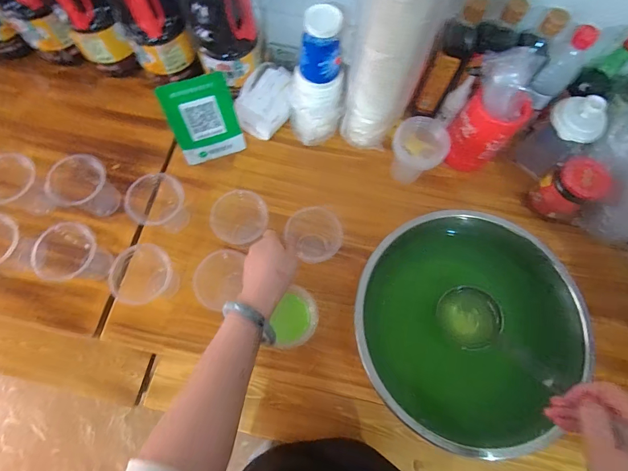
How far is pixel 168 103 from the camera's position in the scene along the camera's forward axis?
557 mm

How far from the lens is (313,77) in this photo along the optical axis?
55.8 cm

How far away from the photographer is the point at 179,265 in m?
0.603

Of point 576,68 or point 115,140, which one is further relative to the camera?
point 115,140

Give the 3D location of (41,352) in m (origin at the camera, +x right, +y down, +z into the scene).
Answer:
(-0.613, 0.261, 0.810)

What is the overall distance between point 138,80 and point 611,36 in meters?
0.809

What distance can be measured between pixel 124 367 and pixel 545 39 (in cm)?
100.2

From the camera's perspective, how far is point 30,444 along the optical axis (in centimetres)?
106.9

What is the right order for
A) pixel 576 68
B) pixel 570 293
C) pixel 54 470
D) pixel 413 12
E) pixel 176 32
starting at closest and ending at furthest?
pixel 413 12 → pixel 570 293 → pixel 576 68 → pixel 176 32 → pixel 54 470

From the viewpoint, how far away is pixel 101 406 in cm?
109.7

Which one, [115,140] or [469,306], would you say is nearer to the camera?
[469,306]

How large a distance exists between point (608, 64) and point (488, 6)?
0.218 meters

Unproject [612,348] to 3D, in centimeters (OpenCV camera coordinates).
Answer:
(51.9, 19.4, 63.0)

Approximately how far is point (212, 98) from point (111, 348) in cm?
58.8

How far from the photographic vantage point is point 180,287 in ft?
1.930

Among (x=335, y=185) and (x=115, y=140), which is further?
(x=115, y=140)

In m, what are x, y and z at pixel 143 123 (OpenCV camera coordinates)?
(-0.348, -0.229, 0.713)

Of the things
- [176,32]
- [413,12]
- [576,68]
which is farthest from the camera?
[176,32]

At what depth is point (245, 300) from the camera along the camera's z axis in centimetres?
38.4

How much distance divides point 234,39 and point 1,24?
0.459 metres

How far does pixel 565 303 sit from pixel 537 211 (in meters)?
0.201

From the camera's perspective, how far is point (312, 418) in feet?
2.619

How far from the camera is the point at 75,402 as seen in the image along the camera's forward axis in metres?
1.088
